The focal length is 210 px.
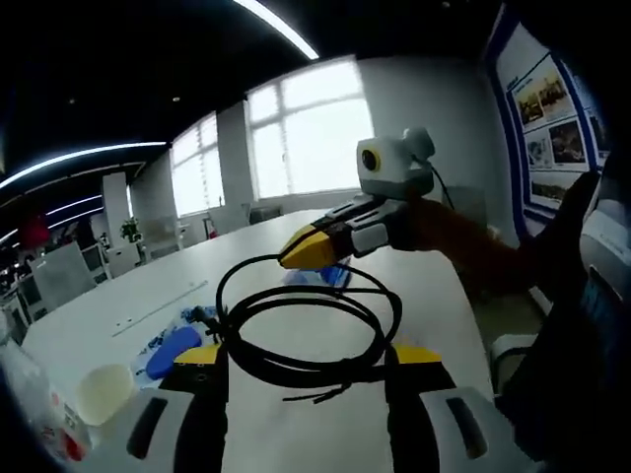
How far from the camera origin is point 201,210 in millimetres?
3550

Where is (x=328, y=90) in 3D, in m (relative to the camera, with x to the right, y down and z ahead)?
(0.201, -2.028, 2.056)

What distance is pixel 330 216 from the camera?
0.722 ft

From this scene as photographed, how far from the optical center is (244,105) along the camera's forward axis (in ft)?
8.245

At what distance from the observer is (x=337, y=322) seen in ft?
0.929

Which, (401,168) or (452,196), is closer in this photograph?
(401,168)

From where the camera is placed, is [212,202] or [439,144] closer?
[439,144]

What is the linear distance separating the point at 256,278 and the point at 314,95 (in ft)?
8.778

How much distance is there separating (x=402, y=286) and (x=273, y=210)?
7.690 feet

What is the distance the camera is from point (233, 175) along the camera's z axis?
2933 mm

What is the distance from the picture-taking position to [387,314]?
0.922ft

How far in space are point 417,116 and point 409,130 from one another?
225.1 centimetres

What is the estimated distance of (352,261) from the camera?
1.673 feet

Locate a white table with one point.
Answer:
[237, 258]

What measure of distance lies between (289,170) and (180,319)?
261.8 cm

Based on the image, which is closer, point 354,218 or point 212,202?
point 354,218

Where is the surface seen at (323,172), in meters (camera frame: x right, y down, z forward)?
(0.135, -0.959, 2.445)

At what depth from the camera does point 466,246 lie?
208mm
